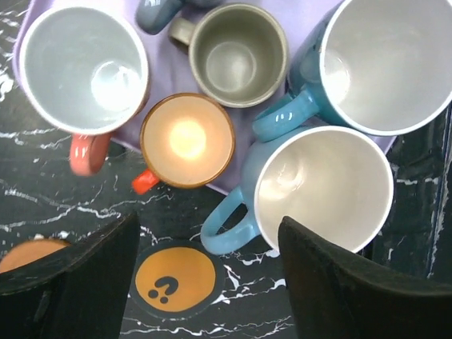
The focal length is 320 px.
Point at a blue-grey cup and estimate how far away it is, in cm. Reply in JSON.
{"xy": [158, 5], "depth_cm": 18.2}
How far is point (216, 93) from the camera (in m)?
0.216
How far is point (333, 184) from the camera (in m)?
0.225
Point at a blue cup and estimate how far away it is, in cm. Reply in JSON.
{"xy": [324, 176], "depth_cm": 23.3}
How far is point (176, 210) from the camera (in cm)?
28.3
